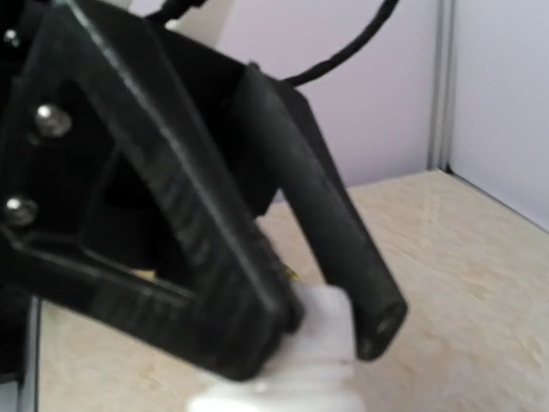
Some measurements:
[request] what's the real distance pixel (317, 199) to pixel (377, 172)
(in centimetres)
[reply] 87.1 centimetres
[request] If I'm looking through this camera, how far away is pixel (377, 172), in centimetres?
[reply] 95.8 centimetres
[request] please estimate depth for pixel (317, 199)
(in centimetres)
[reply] 11.0 centimetres
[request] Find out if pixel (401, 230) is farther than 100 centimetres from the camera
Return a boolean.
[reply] False
